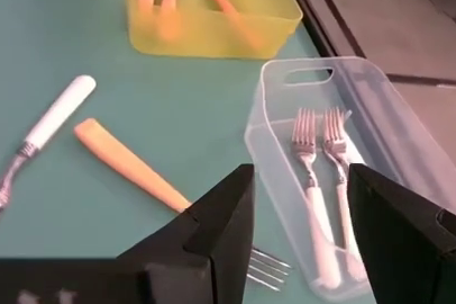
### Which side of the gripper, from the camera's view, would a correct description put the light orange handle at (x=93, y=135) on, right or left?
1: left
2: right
1

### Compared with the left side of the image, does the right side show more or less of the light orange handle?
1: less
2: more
1

